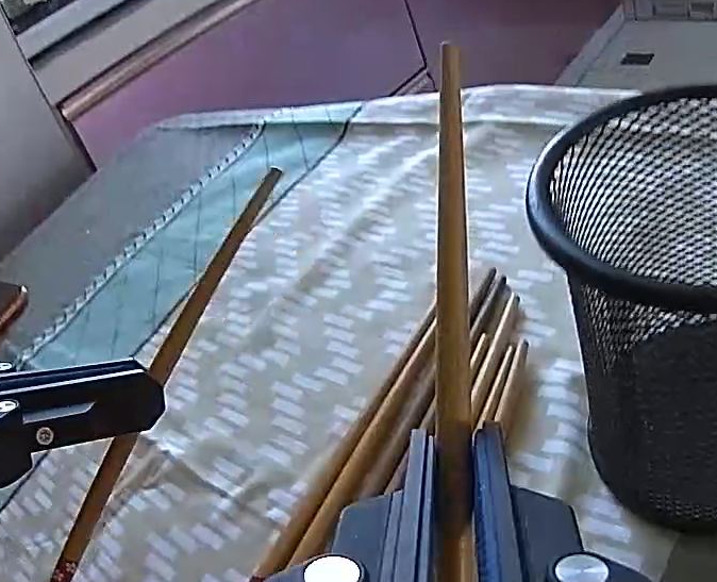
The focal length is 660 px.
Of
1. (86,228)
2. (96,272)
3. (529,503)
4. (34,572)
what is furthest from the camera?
(86,228)

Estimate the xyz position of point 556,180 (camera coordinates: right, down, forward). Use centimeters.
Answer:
(4.8, -2.7, 15.2)

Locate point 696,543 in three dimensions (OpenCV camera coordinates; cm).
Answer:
(9.4, 7.3, 15.8)

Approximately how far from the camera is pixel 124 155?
57.5 cm

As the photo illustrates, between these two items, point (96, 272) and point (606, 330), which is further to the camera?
point (96, 272)

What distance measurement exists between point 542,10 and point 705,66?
23.52 inches

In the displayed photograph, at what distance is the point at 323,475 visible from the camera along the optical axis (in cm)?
22.7

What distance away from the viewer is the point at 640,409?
14.3 centimetres

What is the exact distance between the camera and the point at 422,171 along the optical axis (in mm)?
362

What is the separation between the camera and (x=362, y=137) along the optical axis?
1.389 feet

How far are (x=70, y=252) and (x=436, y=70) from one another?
1.038 meters

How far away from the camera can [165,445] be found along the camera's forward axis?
0.269 metres

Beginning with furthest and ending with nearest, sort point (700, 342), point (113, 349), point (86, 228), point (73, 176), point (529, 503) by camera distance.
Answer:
point (73, 176) > point (86, 228) > point (113, 349) > point (700, 342) > point (529, 503)

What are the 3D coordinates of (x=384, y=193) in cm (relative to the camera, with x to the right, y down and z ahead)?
(1.4, -5.4, 35.7)

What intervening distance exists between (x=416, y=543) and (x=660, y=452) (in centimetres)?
9.0

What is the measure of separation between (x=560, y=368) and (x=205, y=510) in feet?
0.468

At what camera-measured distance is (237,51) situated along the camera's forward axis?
0.927 meters

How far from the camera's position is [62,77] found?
2.396ft

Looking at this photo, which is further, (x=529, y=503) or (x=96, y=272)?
(x=96, y=272)

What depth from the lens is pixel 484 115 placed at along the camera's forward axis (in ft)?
1.230

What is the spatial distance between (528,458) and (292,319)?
0.139 meters

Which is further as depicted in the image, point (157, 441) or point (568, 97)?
point (568, 97)

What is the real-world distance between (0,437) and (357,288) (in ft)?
0.609
